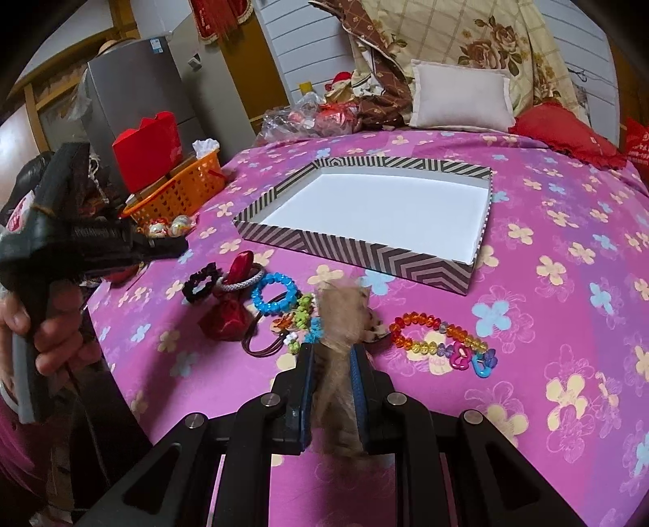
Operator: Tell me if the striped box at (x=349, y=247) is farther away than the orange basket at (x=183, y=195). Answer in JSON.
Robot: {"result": false}
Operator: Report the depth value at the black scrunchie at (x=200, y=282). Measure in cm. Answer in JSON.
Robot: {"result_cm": 33}
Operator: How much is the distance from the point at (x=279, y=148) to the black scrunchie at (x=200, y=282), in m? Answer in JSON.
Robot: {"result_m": 0.71}
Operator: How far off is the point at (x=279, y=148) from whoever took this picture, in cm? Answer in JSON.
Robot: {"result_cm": 82}
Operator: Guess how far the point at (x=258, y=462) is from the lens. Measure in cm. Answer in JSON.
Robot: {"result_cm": 5}
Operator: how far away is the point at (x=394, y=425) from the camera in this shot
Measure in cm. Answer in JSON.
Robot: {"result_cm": 7}
